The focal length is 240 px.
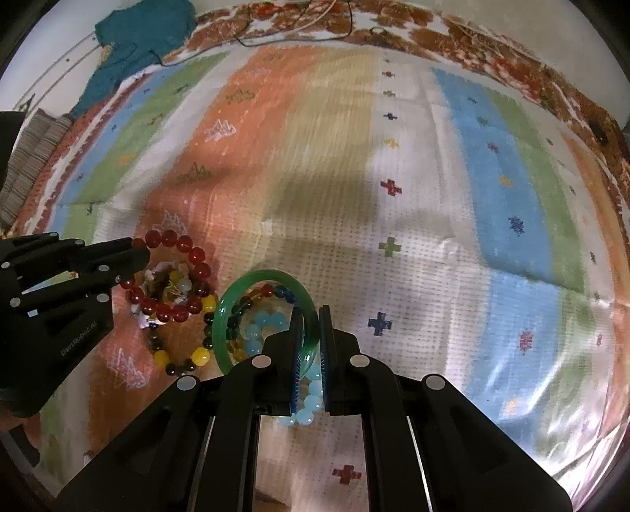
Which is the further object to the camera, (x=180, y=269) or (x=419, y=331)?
(x=180, y=269)

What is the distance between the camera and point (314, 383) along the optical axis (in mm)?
143

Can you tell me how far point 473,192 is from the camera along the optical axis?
19.1 centimetres

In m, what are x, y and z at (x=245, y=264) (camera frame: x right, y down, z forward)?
(-0.051, 0.005, 0.178)

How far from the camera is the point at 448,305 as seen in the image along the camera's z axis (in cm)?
15.5

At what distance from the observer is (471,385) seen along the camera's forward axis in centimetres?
13.3

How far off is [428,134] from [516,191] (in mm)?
121

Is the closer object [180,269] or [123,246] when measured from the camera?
[123,246]

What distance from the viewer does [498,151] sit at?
216 mm

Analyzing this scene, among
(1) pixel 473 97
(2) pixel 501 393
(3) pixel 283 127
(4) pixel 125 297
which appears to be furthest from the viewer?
(1) pixel 473 97

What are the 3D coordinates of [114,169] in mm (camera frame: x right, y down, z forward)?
(-271, -119, 229)

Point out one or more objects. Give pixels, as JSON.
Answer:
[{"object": "yellow-and-dark bead strand", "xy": [185, 357]}, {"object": "multicoloured bead bracelet", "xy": [256, 295]}, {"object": "green bangle", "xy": [236, 292]}, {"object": "pale blue bead bracelet", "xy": [308, 406]}]

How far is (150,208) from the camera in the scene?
196 millimetres

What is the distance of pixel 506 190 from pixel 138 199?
395mm

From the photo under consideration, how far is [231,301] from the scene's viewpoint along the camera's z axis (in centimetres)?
13.9

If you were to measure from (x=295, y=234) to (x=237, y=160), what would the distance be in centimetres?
10.3

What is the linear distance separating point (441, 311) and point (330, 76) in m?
0.320

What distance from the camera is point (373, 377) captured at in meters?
0.068
